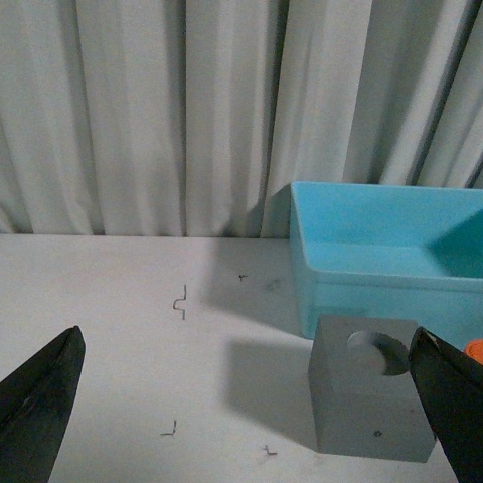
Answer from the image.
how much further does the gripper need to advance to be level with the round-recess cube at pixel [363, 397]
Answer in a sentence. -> Along the gripper's pointing direction, the round-recess cube at pixel [363, 397] lies ahead of the fingertips by 12.8 cm.
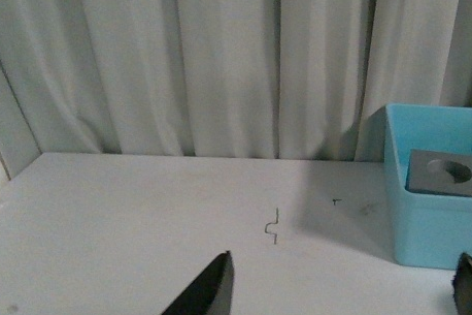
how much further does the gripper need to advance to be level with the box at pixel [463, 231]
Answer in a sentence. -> Along the gripper's pointing direction, the box at pixel [463, 231] lies ahead of the fingertips by 26.0 cm.
